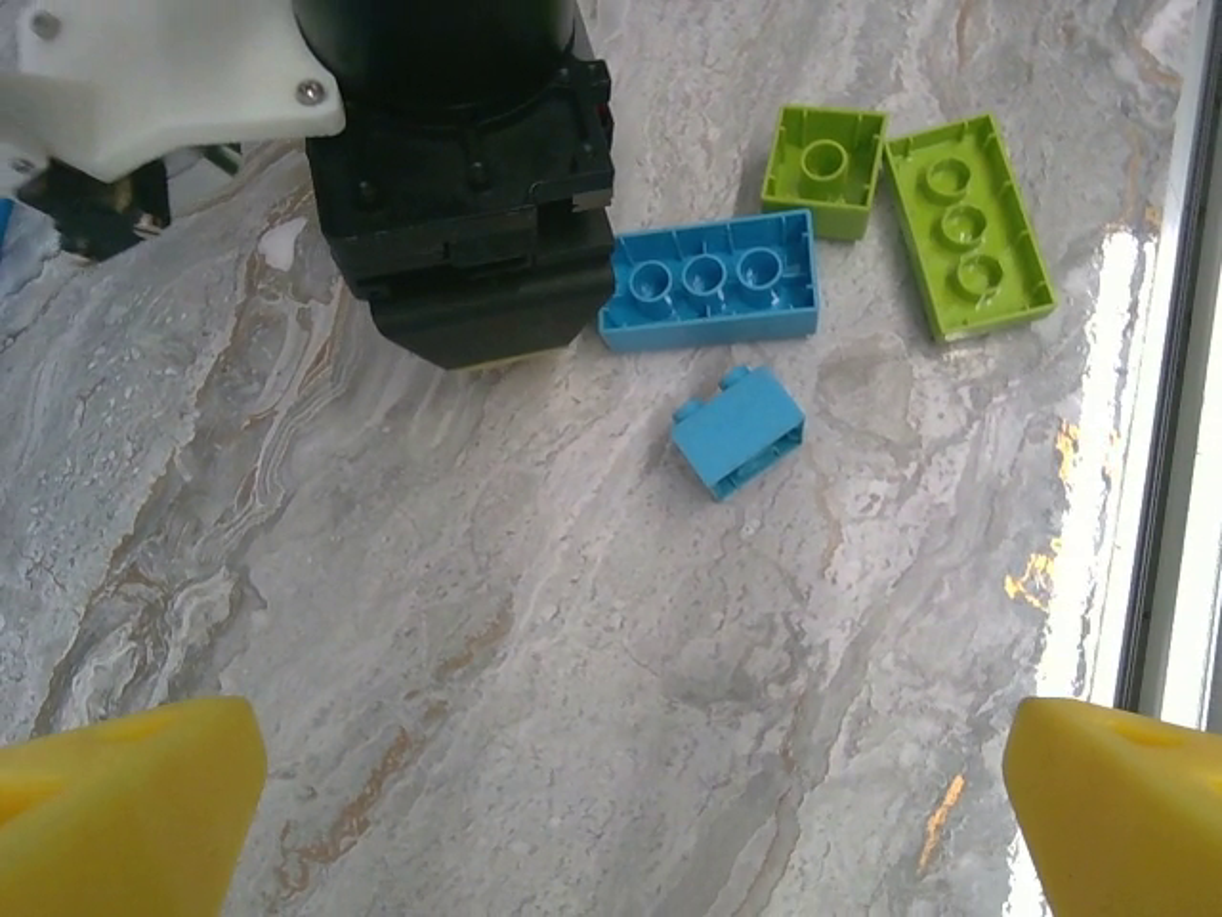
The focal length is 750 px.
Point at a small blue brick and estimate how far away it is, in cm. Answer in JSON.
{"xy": [739, 430], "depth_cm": 20.0}
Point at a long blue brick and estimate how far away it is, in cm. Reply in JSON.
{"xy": [711, 287], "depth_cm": 22.7}
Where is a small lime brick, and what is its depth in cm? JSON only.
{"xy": [825, 170], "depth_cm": 22.7}
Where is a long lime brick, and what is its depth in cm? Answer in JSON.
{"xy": [965, 228], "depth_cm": 22.1}
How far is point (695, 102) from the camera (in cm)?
25.7
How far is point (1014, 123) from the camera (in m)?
0.232
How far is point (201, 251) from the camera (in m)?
0.290
